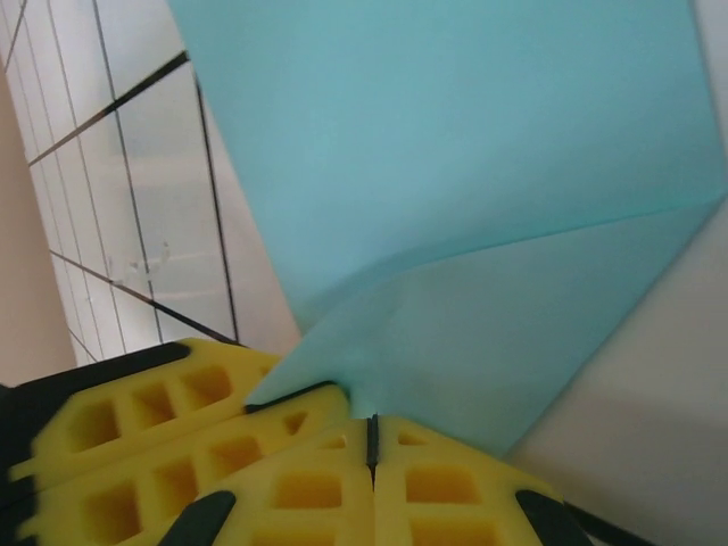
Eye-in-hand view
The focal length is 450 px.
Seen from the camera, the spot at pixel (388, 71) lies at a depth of 8.2 centimetres.
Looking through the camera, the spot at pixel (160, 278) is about 21.8 centimetres away.
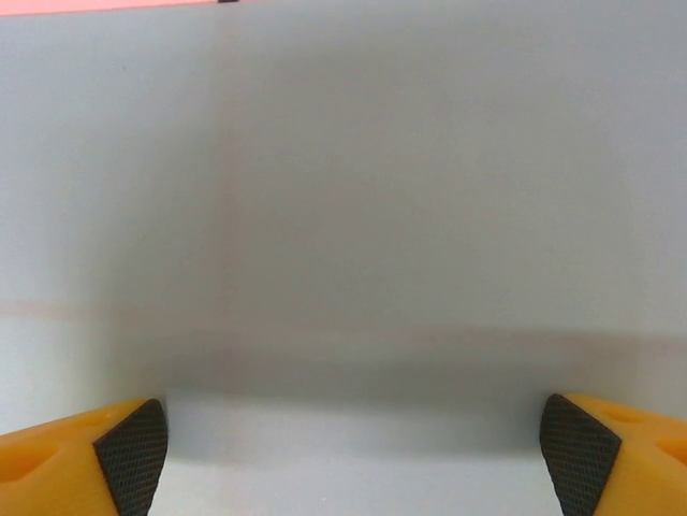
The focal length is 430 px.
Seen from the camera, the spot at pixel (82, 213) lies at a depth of 8.8 centimetres.
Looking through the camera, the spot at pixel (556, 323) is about 8.9 centimetres away.
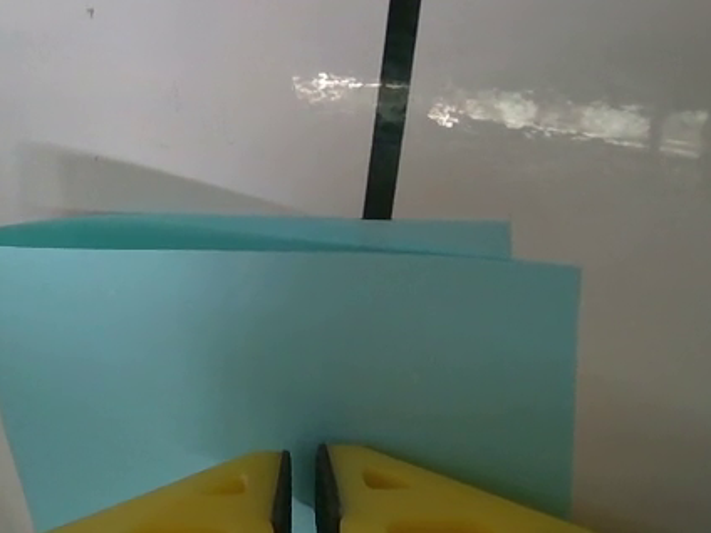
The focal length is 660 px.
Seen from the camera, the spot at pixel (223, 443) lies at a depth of 10.1 centimetres.
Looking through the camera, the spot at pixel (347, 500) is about 7.5 centimetres away.
